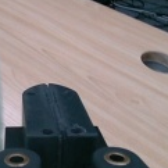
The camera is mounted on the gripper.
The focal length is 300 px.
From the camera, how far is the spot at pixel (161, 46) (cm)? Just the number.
46.6

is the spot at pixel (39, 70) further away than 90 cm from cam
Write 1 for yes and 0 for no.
0

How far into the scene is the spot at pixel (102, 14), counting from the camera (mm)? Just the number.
511

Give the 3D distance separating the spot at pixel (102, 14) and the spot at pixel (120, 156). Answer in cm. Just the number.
45.6

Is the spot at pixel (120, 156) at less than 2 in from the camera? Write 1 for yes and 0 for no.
0

